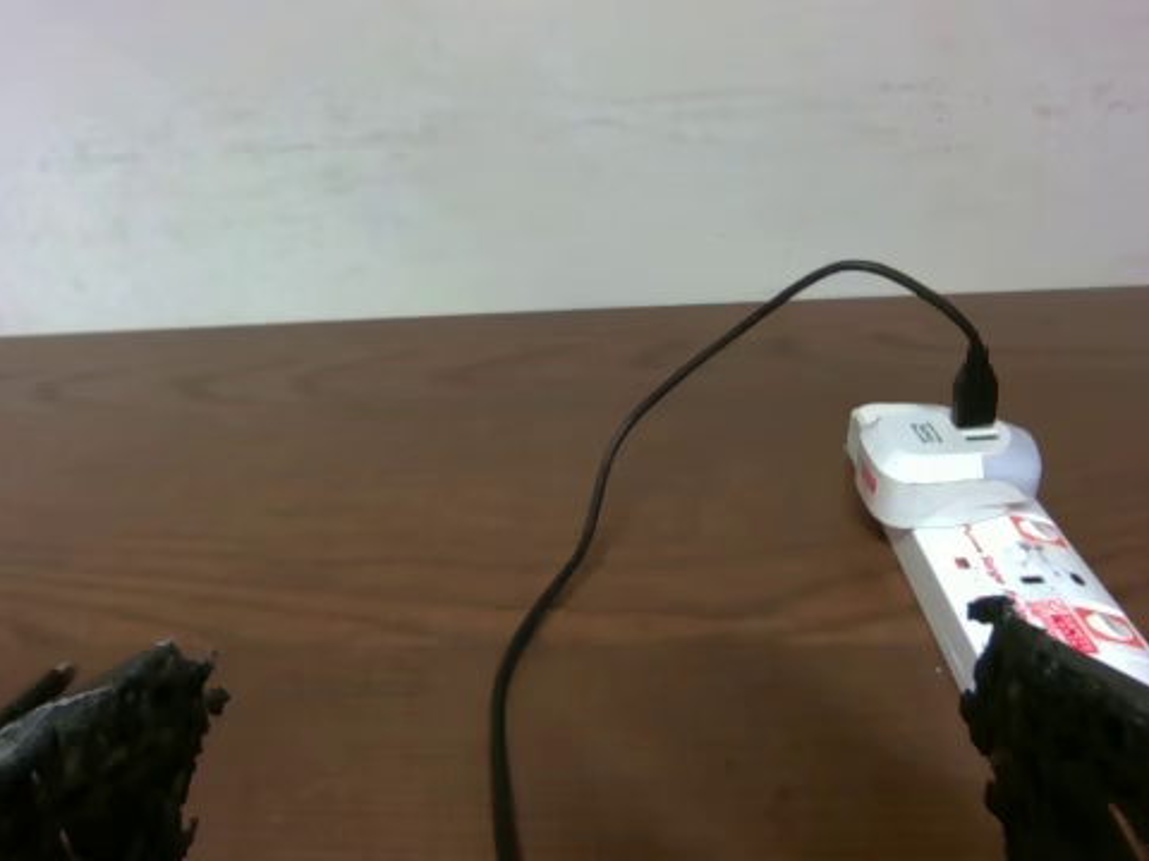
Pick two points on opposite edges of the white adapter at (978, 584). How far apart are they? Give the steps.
Physical span ≈ 6.4 cm
Endpoints: (926, 616), (1061, 535)
Span in the image = √((1061 - 926)² + (616 - 535)²) = 157 px
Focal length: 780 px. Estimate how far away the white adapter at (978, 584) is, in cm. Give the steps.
Depth = focal length × physical span / span in the image = 780 × 6.4 / 157 = 31.8 cm
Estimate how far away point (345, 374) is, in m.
0.55
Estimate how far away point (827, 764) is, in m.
0.26
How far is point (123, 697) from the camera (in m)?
0.08
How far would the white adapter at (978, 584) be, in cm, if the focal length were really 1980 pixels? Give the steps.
Depth = focal length × physical span / span in the image = 1980 × 6.4 / 157 = 80.7 cm
